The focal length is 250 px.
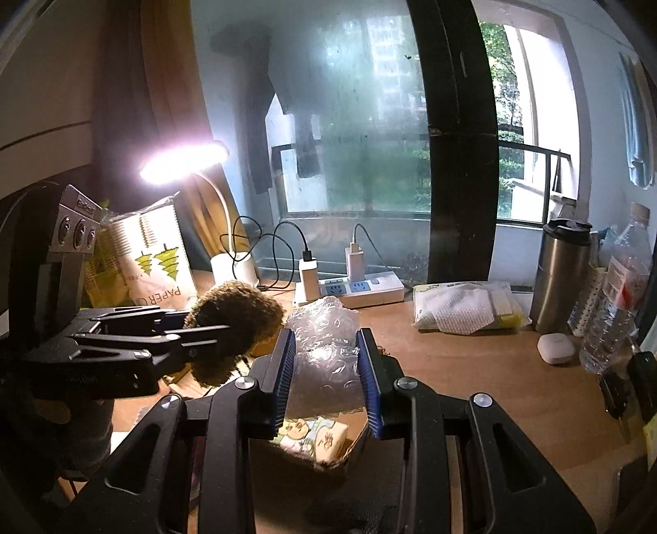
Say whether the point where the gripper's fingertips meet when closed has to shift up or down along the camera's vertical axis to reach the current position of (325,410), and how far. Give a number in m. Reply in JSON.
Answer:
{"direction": "down", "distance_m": 0.028}

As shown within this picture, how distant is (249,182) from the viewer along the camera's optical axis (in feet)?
1.89

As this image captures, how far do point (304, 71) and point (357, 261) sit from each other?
16.97 inches

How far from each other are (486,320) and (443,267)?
0.779 ft

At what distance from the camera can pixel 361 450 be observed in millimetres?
185

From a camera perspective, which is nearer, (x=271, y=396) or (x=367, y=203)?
(x=271, y=396)

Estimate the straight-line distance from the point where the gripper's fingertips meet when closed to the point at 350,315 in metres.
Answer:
0.02

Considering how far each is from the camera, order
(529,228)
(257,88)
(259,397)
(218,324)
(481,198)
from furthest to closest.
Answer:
(529,228) > (257,88) > (481,198) > (218,324) > (259,397)

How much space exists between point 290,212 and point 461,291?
420 mm

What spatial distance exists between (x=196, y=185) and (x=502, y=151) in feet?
7.61

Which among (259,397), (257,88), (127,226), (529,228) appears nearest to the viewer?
(259,397)

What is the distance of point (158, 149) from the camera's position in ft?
1.39

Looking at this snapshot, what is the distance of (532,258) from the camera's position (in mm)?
1496

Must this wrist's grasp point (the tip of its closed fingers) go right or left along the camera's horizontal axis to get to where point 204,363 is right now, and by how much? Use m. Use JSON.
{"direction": "left", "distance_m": 0.072}

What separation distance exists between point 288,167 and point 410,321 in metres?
0.42

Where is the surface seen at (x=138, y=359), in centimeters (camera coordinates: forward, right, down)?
(7.7, -7.5, 3.7)

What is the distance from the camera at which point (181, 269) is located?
1.398ft

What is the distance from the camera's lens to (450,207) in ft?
1.50

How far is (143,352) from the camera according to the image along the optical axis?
0.09 meters

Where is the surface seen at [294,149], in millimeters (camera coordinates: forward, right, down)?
(523, -67, -267)

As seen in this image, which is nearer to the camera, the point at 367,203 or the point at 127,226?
the point at 127,226

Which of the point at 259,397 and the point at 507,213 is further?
the point at 507,213

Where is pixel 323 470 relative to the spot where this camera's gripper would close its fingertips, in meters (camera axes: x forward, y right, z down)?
(0.001, -0.002, 0.098)

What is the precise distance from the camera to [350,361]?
0.344ft

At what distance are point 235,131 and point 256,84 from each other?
0.414 feet

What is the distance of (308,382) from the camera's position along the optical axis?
0.344ft

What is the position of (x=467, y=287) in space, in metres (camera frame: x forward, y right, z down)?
(0.355, 0.228, 0.030)
